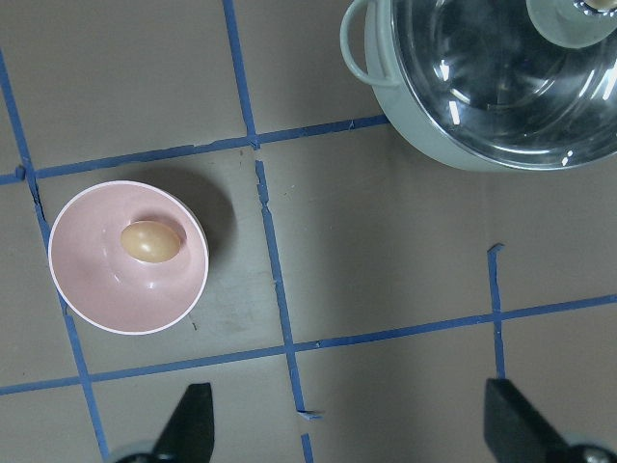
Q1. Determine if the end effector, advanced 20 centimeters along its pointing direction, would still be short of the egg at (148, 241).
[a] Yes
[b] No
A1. [a]

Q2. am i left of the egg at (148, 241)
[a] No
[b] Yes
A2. [a]

